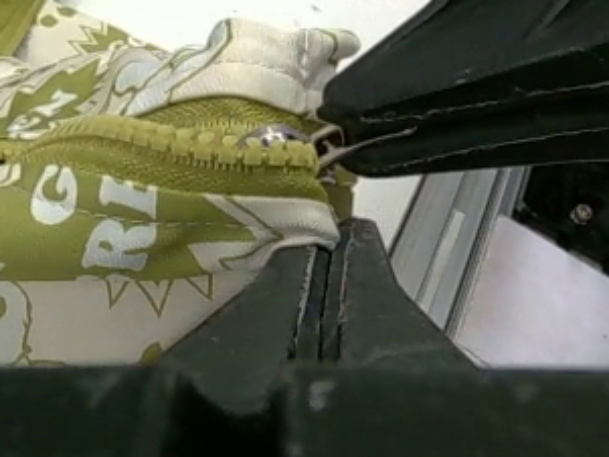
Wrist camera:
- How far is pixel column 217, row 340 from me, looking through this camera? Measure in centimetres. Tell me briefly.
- Relative to the camera, pixel column 217, row 340 sits at a depth of 9.2 centimetres.
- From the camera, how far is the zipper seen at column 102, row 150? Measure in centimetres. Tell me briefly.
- Measured from the camera, the zipper seen at column 102, row 150 is 13.3 centimetres away.
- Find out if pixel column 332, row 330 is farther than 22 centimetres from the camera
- no
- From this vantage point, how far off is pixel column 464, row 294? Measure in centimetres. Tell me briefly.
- The z-distance from the camera to pixel column 464, row 294 is 40.3 centimetres.
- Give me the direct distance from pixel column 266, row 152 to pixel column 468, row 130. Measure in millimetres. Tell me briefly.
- Straight-line distance, pixel column 266, row 152 to pixel column 468, row 130: 35 millimetres.
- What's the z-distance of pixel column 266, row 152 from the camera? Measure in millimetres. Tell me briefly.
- The camera sees pixel column 266, row 152 at a depth of 125 millimetres.
